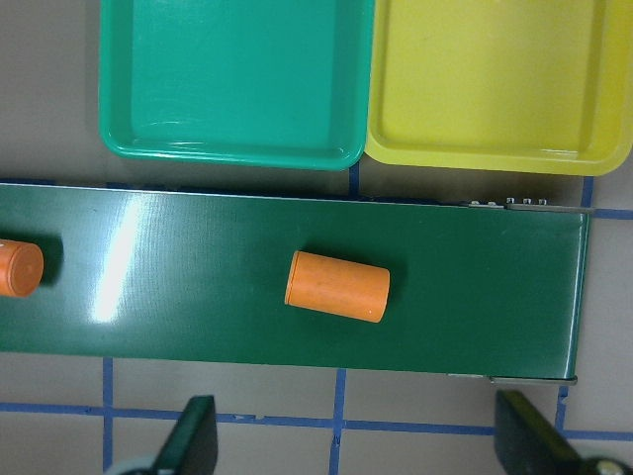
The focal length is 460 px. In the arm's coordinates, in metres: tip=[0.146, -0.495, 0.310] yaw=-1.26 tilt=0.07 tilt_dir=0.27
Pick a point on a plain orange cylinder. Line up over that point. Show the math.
Plain orange cylinder: at (323, 284)
Where the gripper would land: (333, 297)
Offset right in the picture ≈ -0.008 m
Offset up in the picture ≈ 0.011 m
Picture right, in the arm's axes = (cos(yaw), sin(yaw)) = (cos(-1.26), sin(-1.26)) = (0.306, -0.952)
Picture up, in the arm's axes = (-sin(yaw), cos(yaw)) = (0.952, 0.306)
Move = offset right × picture right + offset up × picture up = -0.008 × (0.306, -0.952) + 0.011 × (0.952, 0.306) = (0.008, 0.011) m
New position = tip + move = (0.146, -0.495) + (0.008, 0.011) = (0.154, -0.484) m
Distance to move = √(0.008² + 0.011²) = 0.014 m
Lined up before moving (within 0.02 m)? 0.014 < 0.02, so yes
